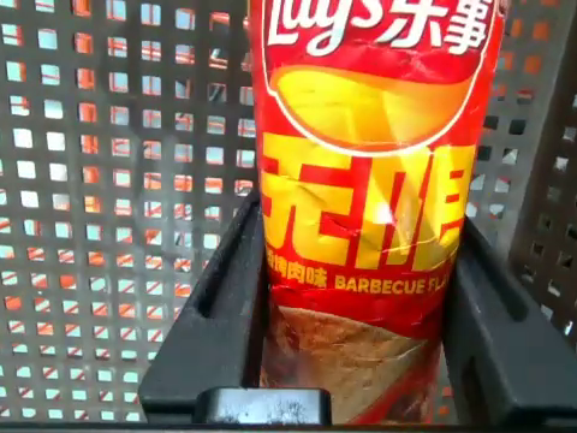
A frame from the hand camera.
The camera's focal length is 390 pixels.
Query: How much distance lies between the point at x=530, y=175 and the point at x=188, y=134, point to point? Use centimetres. Return JSON.
Result: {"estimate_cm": 12.5}
Query: Work out how far the point at x=171, y=244 is from the point at x=195, y=206. Use centimetres. Return JSON.
Result: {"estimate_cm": 1.8}
Query: Checking: how far is the point at x=171, y=244 from my camera right now? Use centimetres. Return JSON.
Result: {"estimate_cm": 15.5}
Query: The point at x=537, y=248 and the point at x=114, y=291: distance? Use centimetres. Return JSON.
Result: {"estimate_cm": 16.4}
